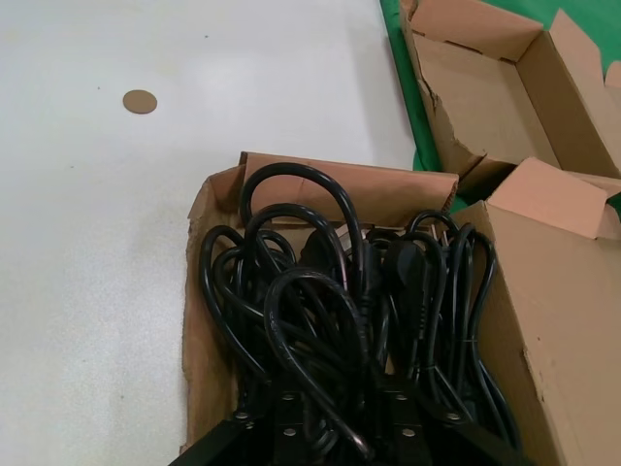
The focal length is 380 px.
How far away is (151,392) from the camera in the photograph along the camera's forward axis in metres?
0.22

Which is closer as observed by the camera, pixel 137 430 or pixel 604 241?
pixel 137 430

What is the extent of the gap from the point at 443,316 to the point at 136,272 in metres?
0.21

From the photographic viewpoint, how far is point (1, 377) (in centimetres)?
20.2

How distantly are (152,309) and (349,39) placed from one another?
36.3 cm

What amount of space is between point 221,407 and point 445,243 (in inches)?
7.74

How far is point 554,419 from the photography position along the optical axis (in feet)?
0.80

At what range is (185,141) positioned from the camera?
30.5 centimetres

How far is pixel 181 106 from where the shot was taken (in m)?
0.32

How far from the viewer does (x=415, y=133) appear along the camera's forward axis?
390 millimetres

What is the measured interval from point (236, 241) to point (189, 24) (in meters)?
0.25

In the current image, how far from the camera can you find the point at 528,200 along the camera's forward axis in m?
0.34

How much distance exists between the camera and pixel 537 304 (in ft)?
0.96

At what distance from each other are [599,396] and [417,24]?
42.2 centimetres

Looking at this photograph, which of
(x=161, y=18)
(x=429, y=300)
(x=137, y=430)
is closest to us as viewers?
(x=137, y=430)

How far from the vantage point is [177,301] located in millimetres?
248

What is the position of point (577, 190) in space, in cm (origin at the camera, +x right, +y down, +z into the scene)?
(24.8, -4.2, 35.1)

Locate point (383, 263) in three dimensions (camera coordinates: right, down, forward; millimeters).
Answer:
(50, 20, 267)

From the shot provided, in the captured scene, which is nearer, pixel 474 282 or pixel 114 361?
pixel 114 361

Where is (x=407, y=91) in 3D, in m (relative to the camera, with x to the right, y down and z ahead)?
(0.103, -0.156, 0.412)

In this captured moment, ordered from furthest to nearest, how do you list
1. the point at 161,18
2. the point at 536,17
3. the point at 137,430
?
the point at 536,17 → the point at 161,18 → the point at 137,430

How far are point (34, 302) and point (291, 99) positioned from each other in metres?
0.26

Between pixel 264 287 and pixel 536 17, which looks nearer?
pixel 264 287
